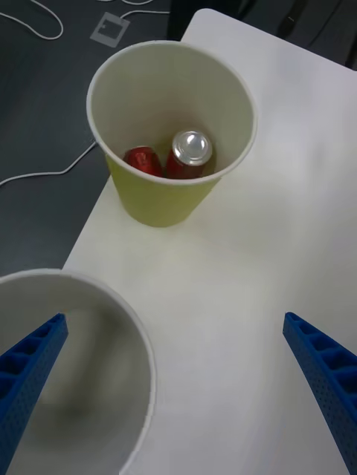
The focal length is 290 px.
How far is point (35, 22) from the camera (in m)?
1.620
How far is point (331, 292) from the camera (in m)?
0.563
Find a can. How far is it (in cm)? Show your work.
Pixel: (189, 154)
Endpoints: (171, 150), (206, 161)
Apparent span = √((206 - 171)² + (161 - 150)²) = 37 px
Physical span ≈ 5.4 cm
Depth = focal length × physical span / apparent span = 290 × 5.4 / 37 = 42.3 cm
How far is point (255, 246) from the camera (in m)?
0.571
